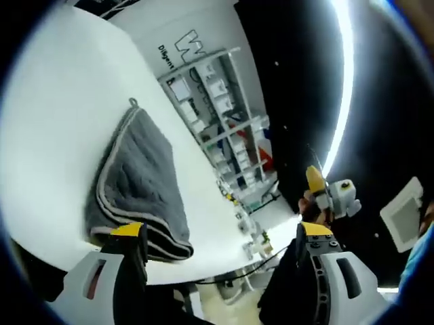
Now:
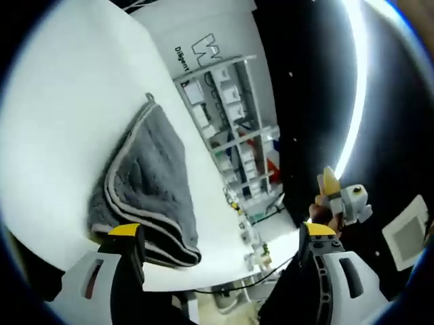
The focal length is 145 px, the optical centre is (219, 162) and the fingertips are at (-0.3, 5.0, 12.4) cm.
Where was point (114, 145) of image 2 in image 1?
[102, 154]
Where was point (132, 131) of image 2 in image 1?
[117, 140]
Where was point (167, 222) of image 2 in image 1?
[156, 220]
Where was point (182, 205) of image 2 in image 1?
[169, 204]
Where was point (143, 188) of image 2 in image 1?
[131, 192]
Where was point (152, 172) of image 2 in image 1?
[138, 177]
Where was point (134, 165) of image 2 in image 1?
[120, 172]
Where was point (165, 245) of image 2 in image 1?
[157, 241]
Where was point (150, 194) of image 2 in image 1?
[138, 197]
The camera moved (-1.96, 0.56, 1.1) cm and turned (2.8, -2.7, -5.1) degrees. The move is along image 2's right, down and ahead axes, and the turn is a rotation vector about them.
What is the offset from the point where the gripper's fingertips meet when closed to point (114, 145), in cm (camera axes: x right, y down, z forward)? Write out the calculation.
Match in image 1: (102, 154)
Lens distortion: too large to triangulate
Estimated depth ≈ 14.8 cm
Right of the camera ≈ -13.4 cm
Down from the camera ≈ -2.1 cm
Offset = (right, down, depth) - fingertips = (-13.4, -2.1, 14.8) - (-0.3, 5.0, 12.4) = (-13.1, -7.1, 2.4) cm
If I closed now, would that point be between the fingertips? no
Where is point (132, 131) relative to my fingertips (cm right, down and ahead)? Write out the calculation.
Match in image 1: (117, 140)
Lens distortion: too large to triangulate
Estimated depth ≈ 16.7 cm
Right of the camera ≈ -11.8 cm
Down from the camera ≈ -4.1 cm
Offset = (right, down, depth) - fingertips = (-11.8, -4.1, 16.7) - (-0.3, 5.0, 12.4) = (-11.5, -9.1, 4.3) cm
If I closed now, would that point be between the fingertips? no
